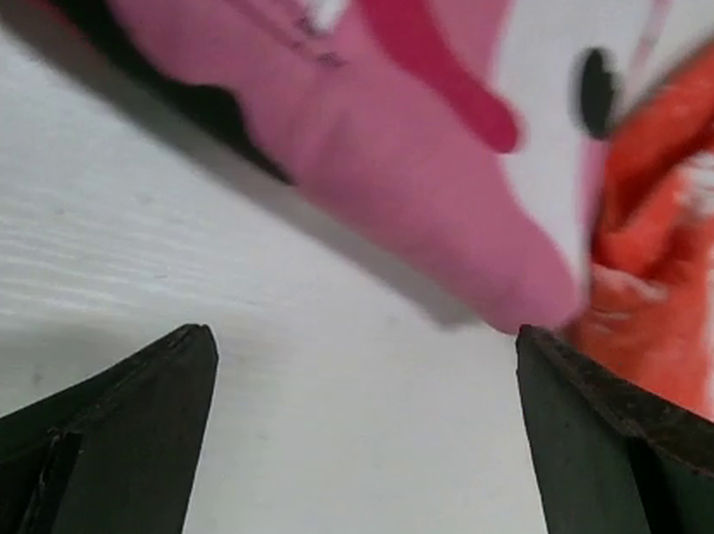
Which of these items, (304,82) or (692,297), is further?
(692,297)

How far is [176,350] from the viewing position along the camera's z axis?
0.416ft

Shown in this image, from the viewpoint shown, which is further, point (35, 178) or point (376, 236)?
point (376, 236)

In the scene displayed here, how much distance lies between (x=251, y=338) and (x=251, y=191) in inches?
1.75

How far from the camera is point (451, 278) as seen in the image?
8.58 inches

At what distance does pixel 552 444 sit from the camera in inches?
4.56

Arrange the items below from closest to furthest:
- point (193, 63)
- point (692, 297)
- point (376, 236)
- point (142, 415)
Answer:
point (142, 415) < point (193, 63) < point (376, 236) < point (692, 297)

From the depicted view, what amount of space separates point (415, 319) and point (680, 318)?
0.106 metres

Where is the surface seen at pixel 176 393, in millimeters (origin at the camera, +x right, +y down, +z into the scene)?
(-33, 23, 125)

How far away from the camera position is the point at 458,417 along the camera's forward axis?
0.897 feet

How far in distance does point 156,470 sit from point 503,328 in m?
0.153

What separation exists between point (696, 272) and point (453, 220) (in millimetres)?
127

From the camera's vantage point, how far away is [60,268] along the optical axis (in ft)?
0.547

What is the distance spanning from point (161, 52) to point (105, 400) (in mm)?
80

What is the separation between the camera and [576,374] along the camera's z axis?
0.108 metres

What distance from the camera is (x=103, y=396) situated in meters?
0.102

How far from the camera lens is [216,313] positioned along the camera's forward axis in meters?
0.195

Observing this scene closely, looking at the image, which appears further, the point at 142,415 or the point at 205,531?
the point at 205,531

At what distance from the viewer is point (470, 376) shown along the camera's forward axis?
27.3 centimetres

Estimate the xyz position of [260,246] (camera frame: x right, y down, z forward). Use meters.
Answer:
(-0.028, -0.006, 0.200)

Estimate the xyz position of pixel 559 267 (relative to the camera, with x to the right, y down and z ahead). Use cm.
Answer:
(7.0, 0.0, 22.8)

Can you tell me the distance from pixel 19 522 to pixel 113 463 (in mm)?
23

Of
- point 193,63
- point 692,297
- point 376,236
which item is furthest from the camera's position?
point 692,297
